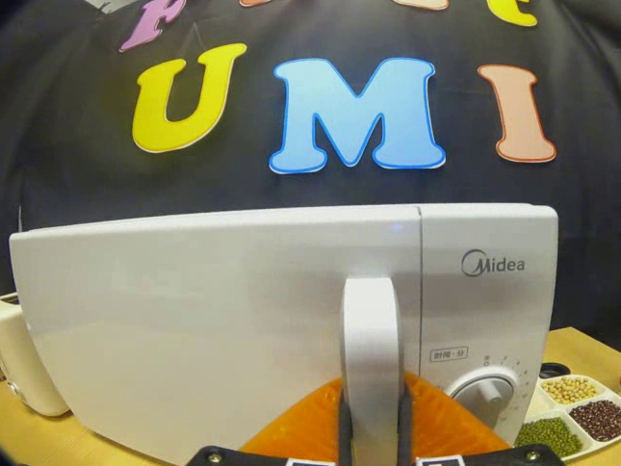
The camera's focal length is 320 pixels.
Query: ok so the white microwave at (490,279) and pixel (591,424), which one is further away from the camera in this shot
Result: pixel (591,424)
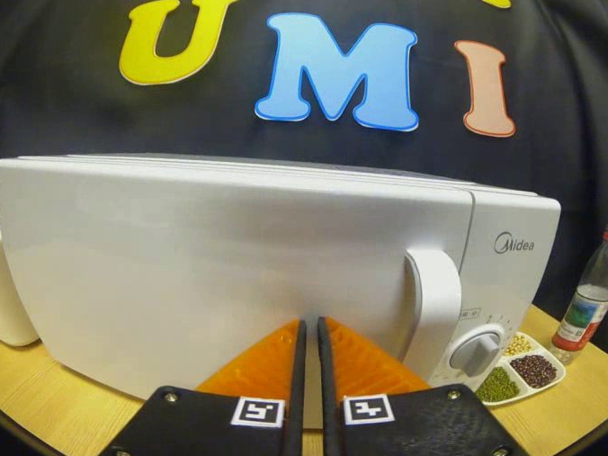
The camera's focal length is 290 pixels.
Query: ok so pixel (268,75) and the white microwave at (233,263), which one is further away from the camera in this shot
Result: pixel (268,75)
